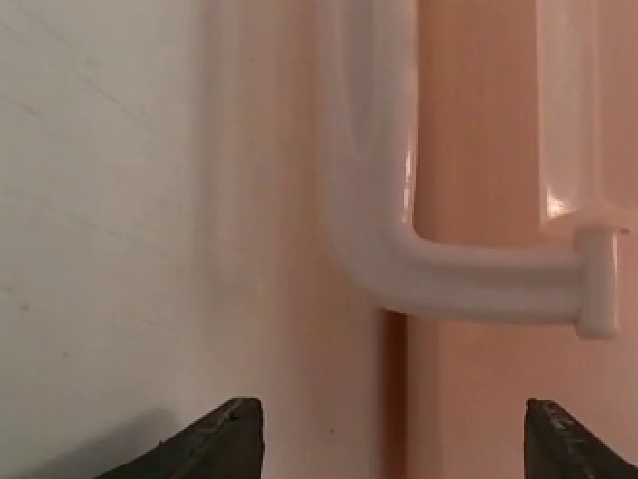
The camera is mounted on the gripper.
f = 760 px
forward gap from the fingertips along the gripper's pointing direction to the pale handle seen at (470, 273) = 1.4 cm
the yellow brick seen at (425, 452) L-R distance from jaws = not in this picture
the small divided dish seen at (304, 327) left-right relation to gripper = not found
